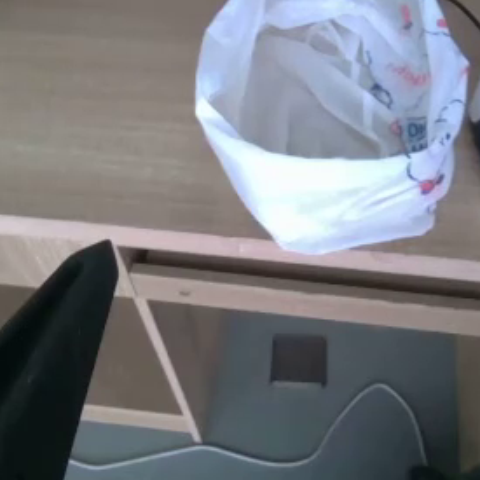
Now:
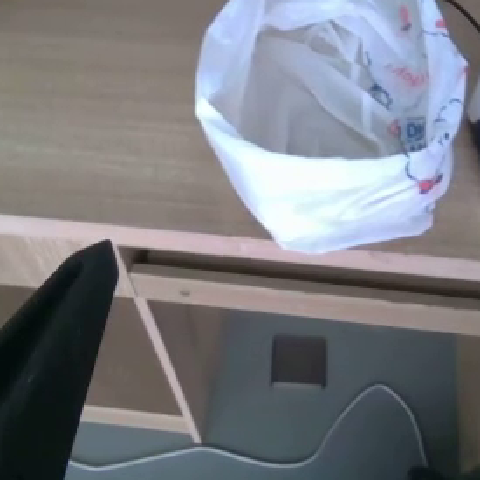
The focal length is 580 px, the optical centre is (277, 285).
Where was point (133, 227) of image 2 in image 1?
[133, 227]
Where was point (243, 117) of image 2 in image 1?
[243, 117]
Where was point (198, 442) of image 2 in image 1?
[198, 441]
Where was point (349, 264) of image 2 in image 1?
[349, 264]
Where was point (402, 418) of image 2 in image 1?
[402, 417]
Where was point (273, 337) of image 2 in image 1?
[272, 337]
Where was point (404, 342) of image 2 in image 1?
[404, 341]
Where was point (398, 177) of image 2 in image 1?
[399, 177]
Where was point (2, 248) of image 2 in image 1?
[1, 248]
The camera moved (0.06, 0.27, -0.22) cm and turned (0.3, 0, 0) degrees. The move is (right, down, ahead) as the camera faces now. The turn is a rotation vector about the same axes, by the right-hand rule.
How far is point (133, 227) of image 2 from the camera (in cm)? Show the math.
Match in image 1: (133, 227)
Lens distortion: small
Without the rotation = (133, 227) rotated by (-0.3, 0, 0) degrees = (133, 230)
Parallax in y = 230 - 227 = 3 px, too small to triangulate
Depth ~ 48.4 cm
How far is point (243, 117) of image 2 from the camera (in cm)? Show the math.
Match in image 1: (243, 117)
Lens distortion: small
Without the rotation = (243, 117) rotated by (-0.3, 0, 0) degrees = (243, 120)
Parallax in y = 120 - 117 = 3 px, too small to triangulate
Depth ~ 51.2 cm
